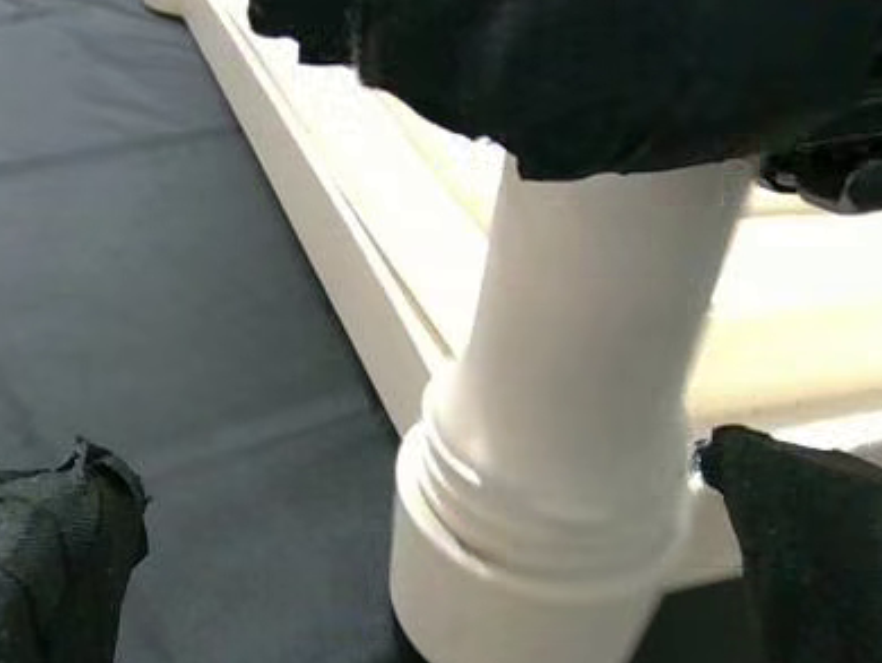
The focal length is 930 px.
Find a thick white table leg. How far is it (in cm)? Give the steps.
Location: (546, 455)
Edge pixels: (427, 394), (685, 442)
Size in pixels = sqrt((685 - 427)**2 + (442 - 394)**2) = 262 px
True size ~ 4.7 cm
Depth = focal length * true size / size in pixels = 930 * 4.7 / 262 = 16.7 cm
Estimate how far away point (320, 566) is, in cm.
21.8
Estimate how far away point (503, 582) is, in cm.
17.0
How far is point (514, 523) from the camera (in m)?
0.166
